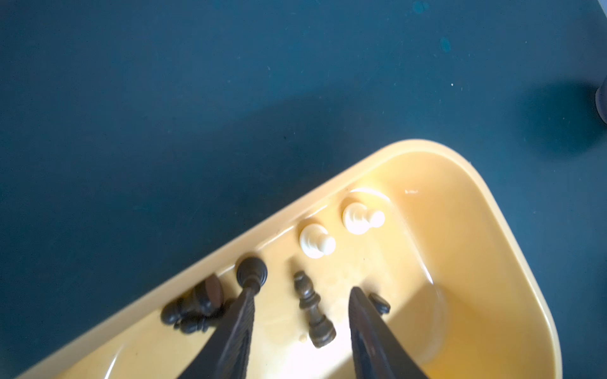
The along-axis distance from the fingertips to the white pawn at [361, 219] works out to 6.0 cm.
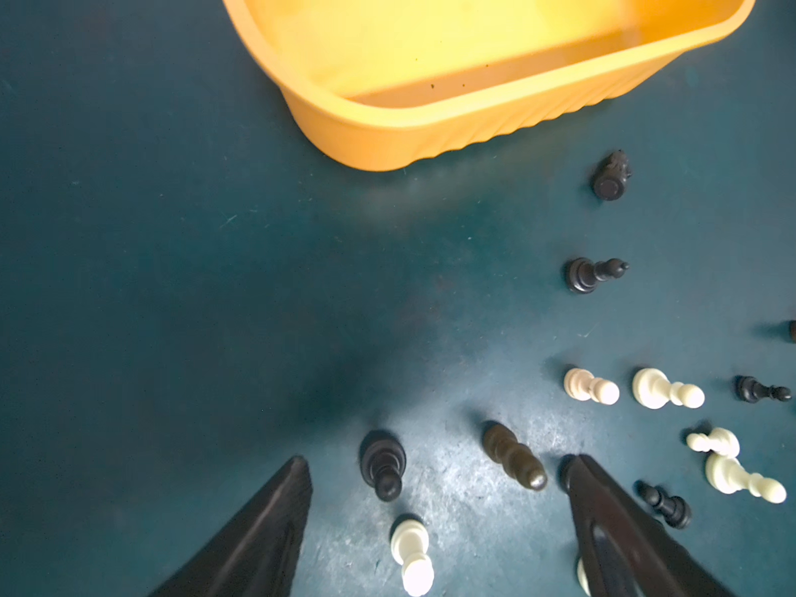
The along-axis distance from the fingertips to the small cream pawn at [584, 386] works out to 7.3 cm.
